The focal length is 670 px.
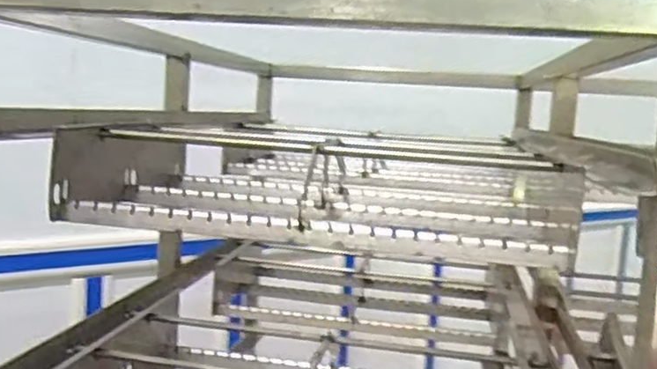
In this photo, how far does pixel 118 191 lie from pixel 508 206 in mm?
300

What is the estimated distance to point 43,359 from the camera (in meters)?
0.459

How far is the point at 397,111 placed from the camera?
198.9 centimetres

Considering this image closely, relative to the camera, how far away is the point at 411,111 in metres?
1.991

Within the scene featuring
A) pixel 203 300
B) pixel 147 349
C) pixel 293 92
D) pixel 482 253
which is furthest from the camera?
pixel 293 92

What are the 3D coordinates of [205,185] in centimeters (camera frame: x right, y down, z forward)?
(-10.5, 0.1, 57.4)

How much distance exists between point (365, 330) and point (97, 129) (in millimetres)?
370

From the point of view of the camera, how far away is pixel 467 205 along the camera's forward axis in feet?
1.774

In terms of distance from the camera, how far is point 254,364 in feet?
1.930

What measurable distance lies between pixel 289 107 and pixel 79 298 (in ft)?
2.366

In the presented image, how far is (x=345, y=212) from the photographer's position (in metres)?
0.477

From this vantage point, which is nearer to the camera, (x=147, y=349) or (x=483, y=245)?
(x=483, y=245)

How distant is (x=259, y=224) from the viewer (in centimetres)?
39.8

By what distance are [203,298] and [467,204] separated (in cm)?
31.6

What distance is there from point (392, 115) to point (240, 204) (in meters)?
1.545

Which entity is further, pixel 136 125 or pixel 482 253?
pixel 136 125

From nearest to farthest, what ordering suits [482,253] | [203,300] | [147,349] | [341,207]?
[482,253]
[341,207]
[147,349]
[203,300]

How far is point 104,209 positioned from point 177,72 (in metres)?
0.269

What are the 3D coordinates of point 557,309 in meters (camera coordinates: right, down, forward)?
(0.206, 0.112, 0.605)

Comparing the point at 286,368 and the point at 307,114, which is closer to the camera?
the point at 286,368

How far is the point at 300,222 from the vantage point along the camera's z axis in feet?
1.297

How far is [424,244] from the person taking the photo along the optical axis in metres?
0.380

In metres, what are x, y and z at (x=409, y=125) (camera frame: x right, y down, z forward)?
(0.241, -0.175, 1.999)
